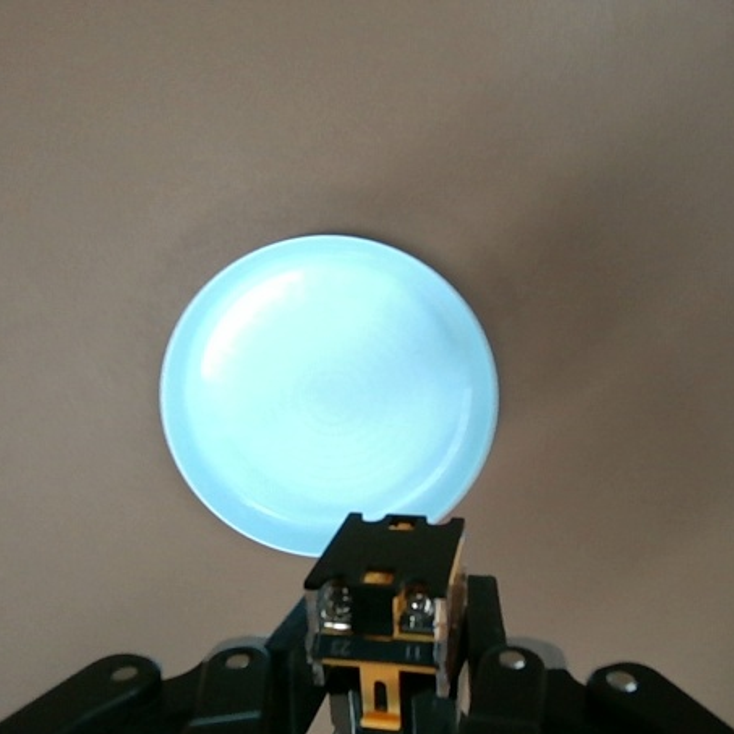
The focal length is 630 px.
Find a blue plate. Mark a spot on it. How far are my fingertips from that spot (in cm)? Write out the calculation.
Where the fingertips would meet: pixel (399, 633), depth ≈ 16.4 cm
Blue plate: pixel (328, 373), depth ≈ 35.9 cm
Forward = object depth − fingertip depth = 35.9 − 16.4 = 19.5 cm
Right of the fingertips ≈ -5.3 cm
Down from the fingertips ≈ -7.5 cm
Total distance = √(forward² + right² + down²) = √(19.5² + (-5.3)² + (-7.5)²) = 21.6 cm
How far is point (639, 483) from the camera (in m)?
0.407
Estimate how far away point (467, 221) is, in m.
0.355
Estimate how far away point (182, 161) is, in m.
0.329
